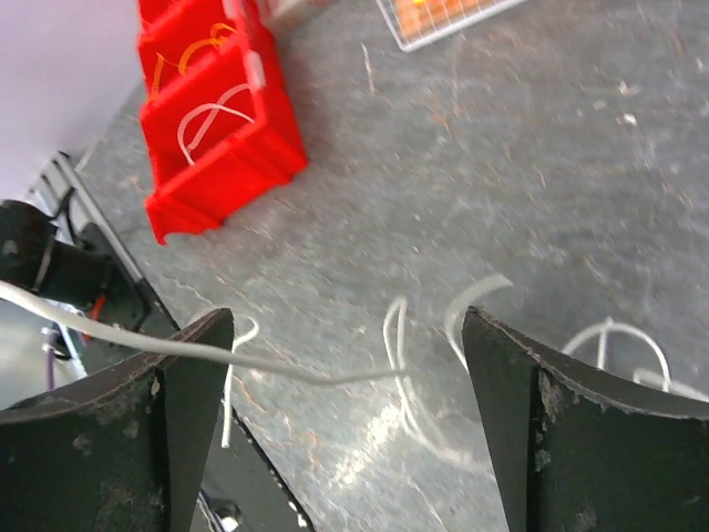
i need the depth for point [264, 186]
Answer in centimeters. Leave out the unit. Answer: 41.4
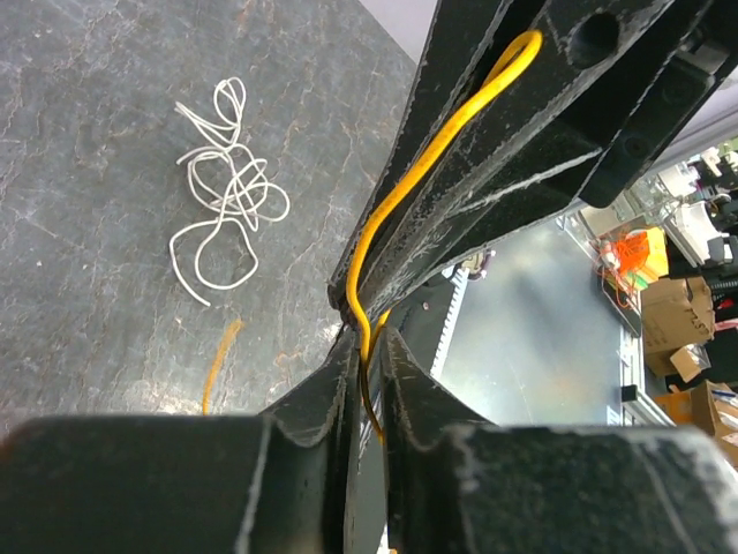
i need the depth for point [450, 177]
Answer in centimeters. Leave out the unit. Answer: 9.6
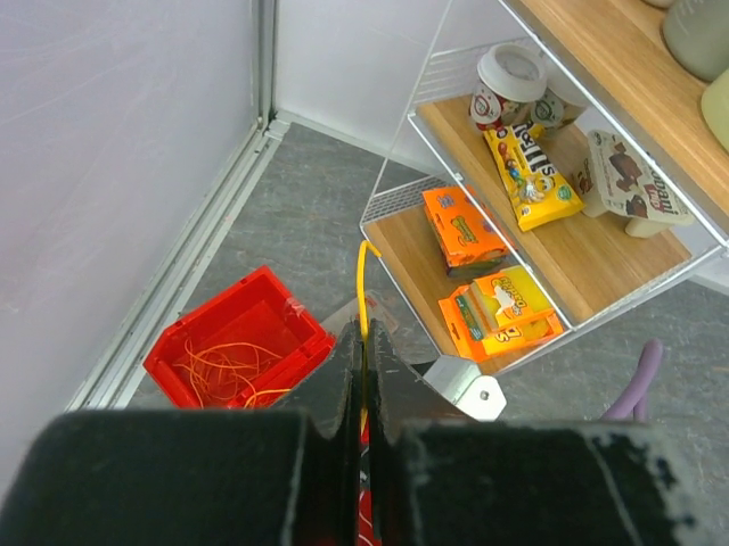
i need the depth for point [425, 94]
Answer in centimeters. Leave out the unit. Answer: 49.7
